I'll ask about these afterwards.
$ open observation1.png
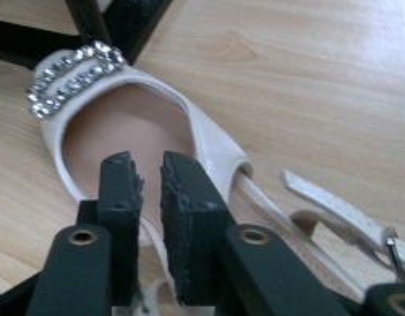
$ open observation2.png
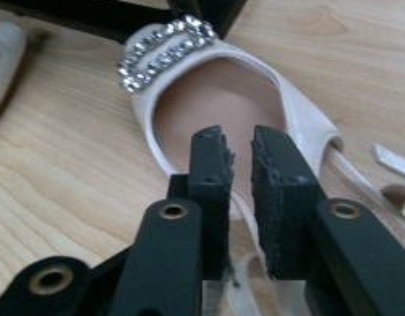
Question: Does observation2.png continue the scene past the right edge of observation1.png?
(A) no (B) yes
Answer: (A) no

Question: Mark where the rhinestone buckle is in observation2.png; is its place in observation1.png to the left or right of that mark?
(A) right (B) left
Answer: (B) left

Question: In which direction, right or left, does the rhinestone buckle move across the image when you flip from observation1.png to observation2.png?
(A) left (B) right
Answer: (B) right

